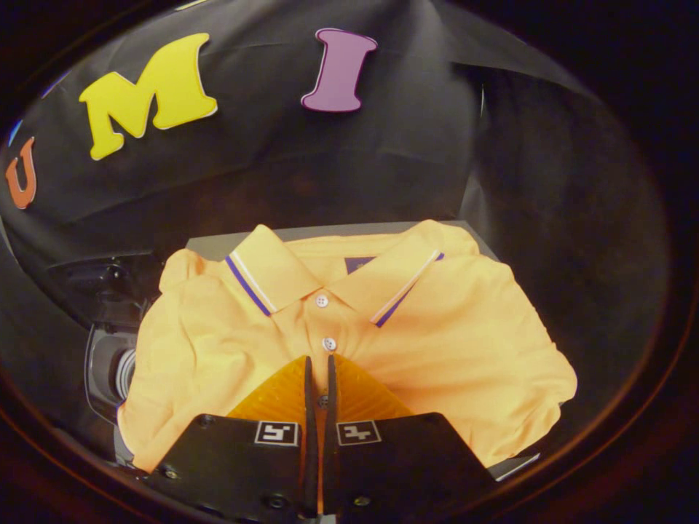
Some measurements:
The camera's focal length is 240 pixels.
Along the camera's viewing axis, the point at (346, 190) is 618 mm out.
Relative to the camera, the orange polo shirt seen at (448, 342) sits at a depth of 151 mm.
Measured from the camera, the farther of the point at (205, 150) and the point at (403, 319) is the point at (205, 150).
